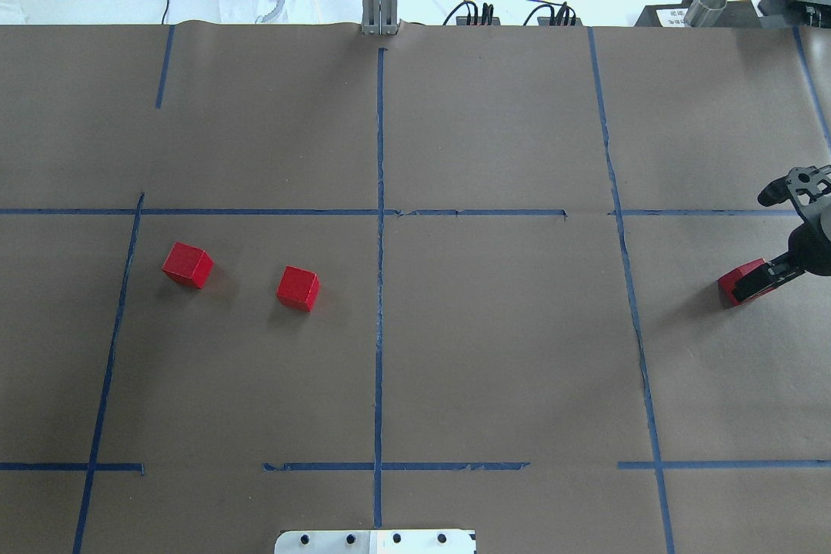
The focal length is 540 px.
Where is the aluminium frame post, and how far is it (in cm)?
(379, 17), 99.3 cm
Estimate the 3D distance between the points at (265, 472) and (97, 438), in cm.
24.7
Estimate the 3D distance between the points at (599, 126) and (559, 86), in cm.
10.6
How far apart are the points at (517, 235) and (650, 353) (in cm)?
27.1
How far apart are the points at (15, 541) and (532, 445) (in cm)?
71.0
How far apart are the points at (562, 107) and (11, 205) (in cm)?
96.2
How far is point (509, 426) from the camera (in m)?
0.782
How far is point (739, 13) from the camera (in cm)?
110.5
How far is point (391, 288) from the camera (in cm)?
85.2
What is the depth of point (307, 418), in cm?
77.9
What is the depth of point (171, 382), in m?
0.794
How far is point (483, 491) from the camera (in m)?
0.745
